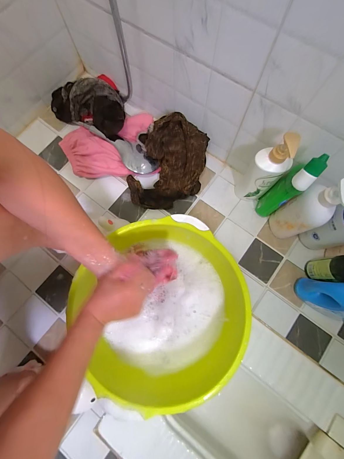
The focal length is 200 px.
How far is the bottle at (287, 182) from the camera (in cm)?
48.2
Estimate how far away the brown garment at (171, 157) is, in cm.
58.1
